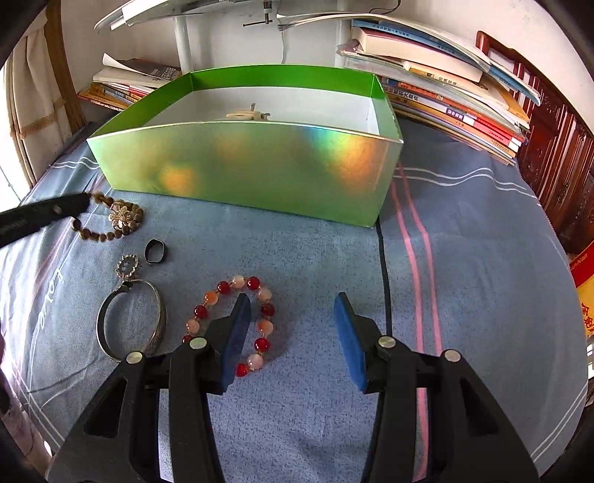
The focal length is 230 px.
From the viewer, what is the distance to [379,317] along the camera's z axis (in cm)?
12.4

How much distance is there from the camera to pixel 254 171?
144 mm

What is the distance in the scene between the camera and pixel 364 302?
0.130 m

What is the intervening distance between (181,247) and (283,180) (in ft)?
0.291

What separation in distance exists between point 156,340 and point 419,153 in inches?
12.05

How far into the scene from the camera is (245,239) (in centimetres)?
15.9

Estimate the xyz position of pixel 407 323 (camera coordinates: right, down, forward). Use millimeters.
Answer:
(69, 50, 120)

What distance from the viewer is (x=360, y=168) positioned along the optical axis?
12.3cm

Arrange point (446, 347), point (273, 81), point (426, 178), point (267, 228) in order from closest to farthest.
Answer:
point (446, 347) → point (267, 228) → point (426, 178) → point (273, 81)

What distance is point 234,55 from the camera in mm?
406

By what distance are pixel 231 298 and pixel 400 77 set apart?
315 mm

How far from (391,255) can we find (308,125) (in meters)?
0.101

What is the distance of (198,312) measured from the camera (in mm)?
123

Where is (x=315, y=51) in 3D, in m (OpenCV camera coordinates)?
(0.048, -0.429, 0.382)

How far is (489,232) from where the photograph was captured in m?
0.158

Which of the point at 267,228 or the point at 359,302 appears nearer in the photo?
the point at 359,302

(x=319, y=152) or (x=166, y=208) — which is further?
(x=166, y=208)

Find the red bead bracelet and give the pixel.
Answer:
(262, 345)
